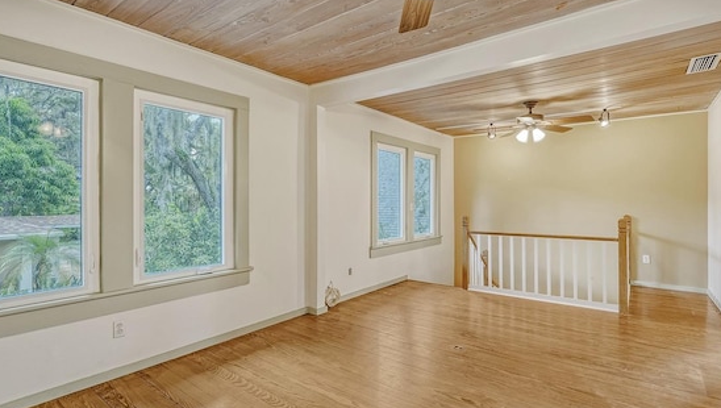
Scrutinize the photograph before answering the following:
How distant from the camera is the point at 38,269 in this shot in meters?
2.55

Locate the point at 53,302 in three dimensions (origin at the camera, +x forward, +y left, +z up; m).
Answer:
(2.54, 2.04, -0.65)

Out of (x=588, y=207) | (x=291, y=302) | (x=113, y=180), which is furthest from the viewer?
(x=588, y=207)

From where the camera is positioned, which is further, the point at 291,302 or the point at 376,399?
the point at 291,302

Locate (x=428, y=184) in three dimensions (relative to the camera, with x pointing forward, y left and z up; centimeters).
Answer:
(677, -120, 34)

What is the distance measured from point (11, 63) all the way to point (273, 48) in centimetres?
173

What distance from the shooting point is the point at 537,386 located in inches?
106

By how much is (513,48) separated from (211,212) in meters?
2.91

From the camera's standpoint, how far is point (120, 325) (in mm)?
2836

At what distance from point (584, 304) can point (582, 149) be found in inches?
110

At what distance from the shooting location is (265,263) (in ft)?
12.9

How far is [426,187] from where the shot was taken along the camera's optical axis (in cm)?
673

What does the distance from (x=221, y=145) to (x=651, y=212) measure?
6039 millimetres

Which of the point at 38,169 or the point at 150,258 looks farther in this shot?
the point at 150,258

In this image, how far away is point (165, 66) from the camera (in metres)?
3.11

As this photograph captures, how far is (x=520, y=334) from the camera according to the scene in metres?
3.70

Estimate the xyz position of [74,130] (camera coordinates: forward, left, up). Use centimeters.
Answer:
(269, 201, 51)

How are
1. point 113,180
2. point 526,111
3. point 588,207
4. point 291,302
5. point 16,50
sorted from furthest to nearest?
point 588,207 > point 526,111 > point 291,302 > point 113,180 > point 16,50

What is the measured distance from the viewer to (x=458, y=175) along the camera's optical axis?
741 cm

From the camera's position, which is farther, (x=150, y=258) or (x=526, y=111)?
(x=526, y=111)

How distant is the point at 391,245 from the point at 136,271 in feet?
11.4

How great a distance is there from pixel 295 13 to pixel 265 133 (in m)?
1.50

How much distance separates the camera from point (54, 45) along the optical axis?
253 cm
